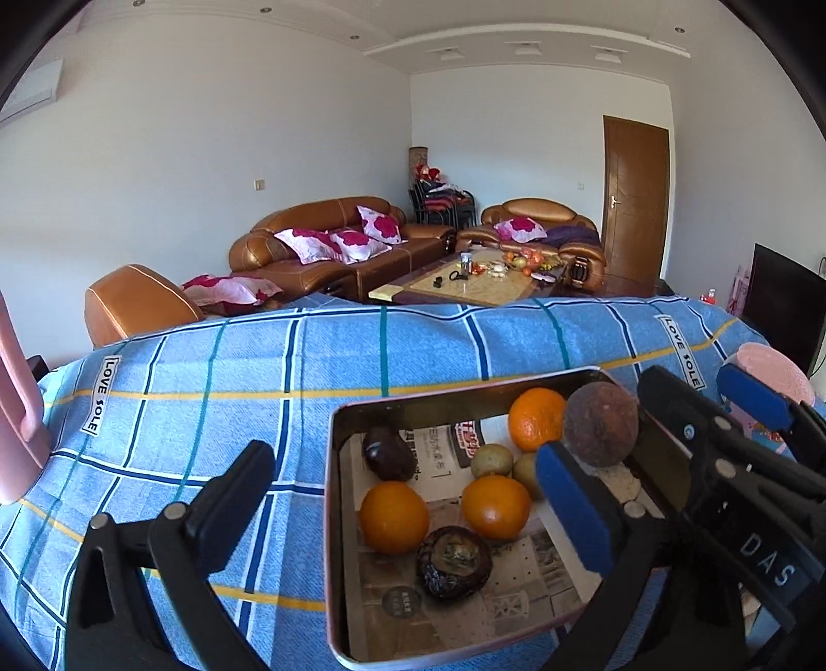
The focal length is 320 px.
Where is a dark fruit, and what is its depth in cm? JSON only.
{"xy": [387, 453], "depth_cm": 18.2}
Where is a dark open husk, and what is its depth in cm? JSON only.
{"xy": [453, 561], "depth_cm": 12.0}
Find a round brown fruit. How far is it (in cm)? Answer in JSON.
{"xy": [600, 425], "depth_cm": 14.0}
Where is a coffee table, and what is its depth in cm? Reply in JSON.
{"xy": [467, 286], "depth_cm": 151.3}
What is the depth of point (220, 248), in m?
2.043
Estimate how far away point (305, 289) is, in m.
1.740
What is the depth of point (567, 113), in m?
2.673
